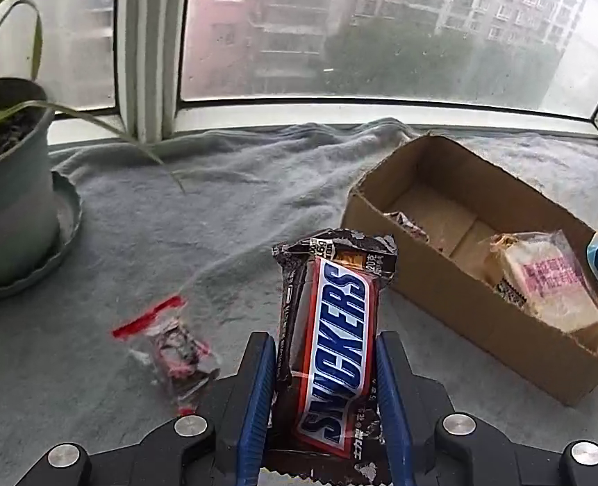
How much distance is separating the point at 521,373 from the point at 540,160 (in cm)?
41.2

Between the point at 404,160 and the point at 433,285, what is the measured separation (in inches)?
5.62

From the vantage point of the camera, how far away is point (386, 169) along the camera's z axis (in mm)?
366

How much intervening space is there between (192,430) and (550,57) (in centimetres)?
74.7

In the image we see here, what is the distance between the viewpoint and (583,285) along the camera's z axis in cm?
31.6

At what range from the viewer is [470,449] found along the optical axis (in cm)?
6.8

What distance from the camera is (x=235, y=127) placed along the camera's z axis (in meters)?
0.447

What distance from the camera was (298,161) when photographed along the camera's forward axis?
0.437m

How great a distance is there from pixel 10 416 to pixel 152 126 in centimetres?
28.8

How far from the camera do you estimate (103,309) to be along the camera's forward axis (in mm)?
276

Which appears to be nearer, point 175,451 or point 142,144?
point 175,451

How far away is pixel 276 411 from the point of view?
102mm

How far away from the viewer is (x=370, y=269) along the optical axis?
5.14 inches

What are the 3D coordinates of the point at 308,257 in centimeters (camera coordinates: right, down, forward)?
(0.3, 0.4, 12.8)

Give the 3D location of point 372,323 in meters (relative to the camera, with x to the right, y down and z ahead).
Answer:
(0.021, 0.023, 0.118)

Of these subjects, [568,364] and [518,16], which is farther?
[518,16]

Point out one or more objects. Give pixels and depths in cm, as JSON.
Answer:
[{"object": "red-ended sweet", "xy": [174, 357], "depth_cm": 23.6}]
